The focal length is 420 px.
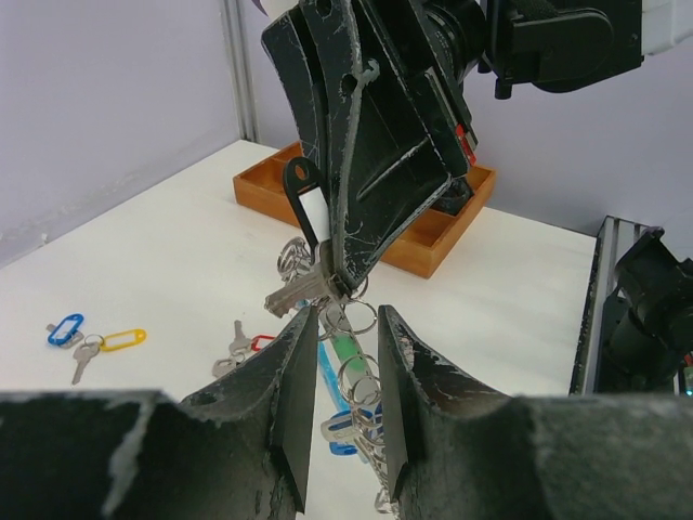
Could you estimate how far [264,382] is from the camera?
82 mm

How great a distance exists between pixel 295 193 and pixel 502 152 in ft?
2.09

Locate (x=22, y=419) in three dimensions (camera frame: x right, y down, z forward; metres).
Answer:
(-0.026, 0.013, 0.033)

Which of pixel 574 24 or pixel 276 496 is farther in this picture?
pixel 574 24

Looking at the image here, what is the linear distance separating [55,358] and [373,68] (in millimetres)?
471

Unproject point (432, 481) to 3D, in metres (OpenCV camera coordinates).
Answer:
(0.011, 0.032, 0.060)

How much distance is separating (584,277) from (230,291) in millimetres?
474

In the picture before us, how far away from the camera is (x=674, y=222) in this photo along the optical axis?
0.65 m

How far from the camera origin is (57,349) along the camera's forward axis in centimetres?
46.3

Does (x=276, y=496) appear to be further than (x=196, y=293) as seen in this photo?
No

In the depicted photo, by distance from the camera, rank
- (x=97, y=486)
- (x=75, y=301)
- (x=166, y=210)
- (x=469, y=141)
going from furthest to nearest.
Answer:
(x=166, y=210) > (x=75, y=301) > (x=469, y=141) > (x=97, y=486)

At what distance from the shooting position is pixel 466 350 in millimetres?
473

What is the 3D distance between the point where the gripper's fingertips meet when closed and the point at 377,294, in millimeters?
393

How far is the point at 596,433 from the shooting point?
0.104 ft

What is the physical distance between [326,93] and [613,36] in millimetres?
162

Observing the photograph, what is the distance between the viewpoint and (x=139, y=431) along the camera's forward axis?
1.26 inches

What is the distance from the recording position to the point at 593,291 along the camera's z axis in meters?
0.55

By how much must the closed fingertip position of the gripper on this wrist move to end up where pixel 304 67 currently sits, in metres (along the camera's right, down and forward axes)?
(-0.018, -0.102, 0.032)

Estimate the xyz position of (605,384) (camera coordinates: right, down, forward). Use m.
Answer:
(0.260, 0.128, 0.431)

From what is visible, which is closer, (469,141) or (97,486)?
(97,486)

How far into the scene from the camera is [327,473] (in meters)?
0.36

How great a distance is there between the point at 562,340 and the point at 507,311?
6.9 centimetres

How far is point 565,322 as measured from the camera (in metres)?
0.51

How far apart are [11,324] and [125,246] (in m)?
0.17

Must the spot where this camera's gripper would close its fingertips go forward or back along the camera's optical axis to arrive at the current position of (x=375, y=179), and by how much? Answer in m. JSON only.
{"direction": "forward", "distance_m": 0.031}

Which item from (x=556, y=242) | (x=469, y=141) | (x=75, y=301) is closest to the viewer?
(x=469, y=141)

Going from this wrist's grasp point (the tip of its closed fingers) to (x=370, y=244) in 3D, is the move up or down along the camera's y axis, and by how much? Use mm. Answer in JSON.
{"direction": "up", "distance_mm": 25}
